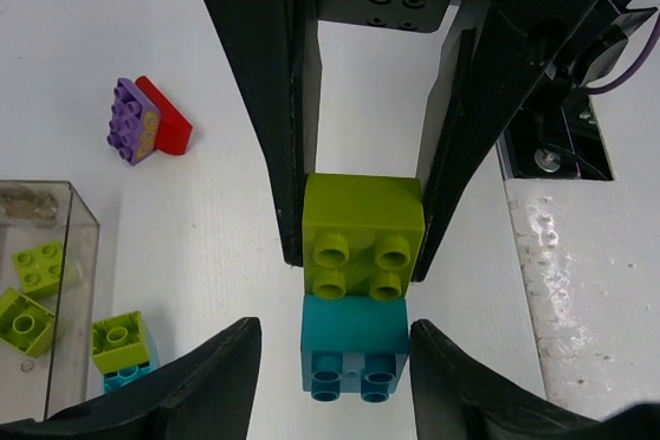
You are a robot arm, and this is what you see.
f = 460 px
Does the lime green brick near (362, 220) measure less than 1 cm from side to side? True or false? false
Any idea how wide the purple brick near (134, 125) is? The purple brick near (134, 125) measures 3.7 cm across.
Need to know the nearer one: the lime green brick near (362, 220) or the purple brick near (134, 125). In this photo, of the lime green brick near (362, 220) and the purple brick near (134, 125), the one closer to the camera is the lime green brick.
